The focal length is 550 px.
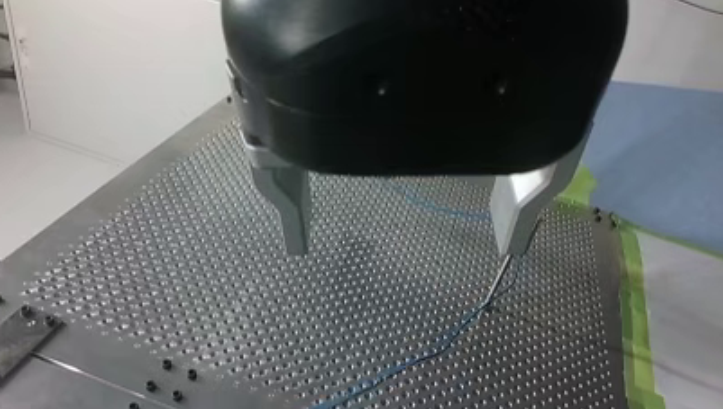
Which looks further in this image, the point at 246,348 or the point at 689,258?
the point at 689,258

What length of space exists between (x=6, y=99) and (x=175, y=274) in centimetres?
204.5

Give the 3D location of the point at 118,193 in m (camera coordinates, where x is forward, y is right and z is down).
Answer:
(0.817, -0.361, -0.016)

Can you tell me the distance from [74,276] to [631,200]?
43.54 inches

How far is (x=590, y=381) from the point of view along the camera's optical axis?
703mm

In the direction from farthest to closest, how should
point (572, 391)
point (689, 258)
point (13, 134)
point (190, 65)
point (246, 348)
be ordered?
1. point (13, 134)
2. point (190, 65)
3. point (689, 258)
4. point (572, 391)
5. point (246, 348)

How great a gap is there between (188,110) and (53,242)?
119.4 cm

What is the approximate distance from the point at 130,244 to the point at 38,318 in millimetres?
156

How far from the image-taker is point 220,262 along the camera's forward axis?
2.435ft

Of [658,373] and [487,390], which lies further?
[658,373]

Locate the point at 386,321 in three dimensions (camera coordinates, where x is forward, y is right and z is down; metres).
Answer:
(0.715, 0.033, 0.154)

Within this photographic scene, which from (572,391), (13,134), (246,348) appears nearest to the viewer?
(246,348)

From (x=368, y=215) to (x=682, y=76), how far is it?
1083 millimetres

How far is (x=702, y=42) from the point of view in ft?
4.726

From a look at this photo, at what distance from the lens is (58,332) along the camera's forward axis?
0.599m

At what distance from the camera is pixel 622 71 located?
58.26 inches

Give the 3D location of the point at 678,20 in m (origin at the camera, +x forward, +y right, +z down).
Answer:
(1.415, 0.808, -0.468)

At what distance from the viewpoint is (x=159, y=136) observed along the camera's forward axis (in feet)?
6.310

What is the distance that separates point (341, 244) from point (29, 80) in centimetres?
167.5

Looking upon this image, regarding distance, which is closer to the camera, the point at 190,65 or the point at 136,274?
the point at 136,274

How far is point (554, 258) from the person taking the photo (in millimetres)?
915

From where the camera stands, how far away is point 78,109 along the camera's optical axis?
1.957 meters

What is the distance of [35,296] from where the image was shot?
0.630 meters
